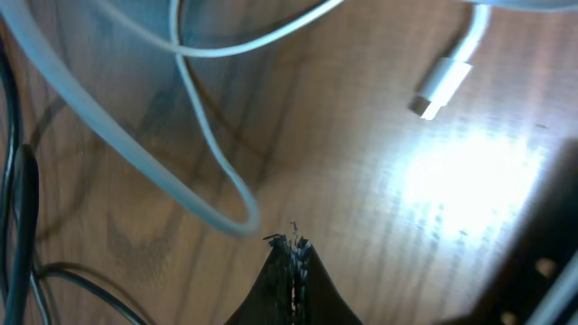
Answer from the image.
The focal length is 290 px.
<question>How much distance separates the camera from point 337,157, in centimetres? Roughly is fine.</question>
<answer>about 13 centimetres</answer>
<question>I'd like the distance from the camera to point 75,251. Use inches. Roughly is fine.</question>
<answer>about 7 inches</answer>
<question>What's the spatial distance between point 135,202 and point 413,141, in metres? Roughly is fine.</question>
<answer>about 0.14 metres</answer>
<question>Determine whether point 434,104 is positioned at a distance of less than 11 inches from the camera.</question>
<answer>yes</answer>
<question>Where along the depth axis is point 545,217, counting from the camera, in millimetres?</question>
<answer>about 123 millimetres</answer>
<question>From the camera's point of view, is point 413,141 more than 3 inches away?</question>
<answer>yes</answer>
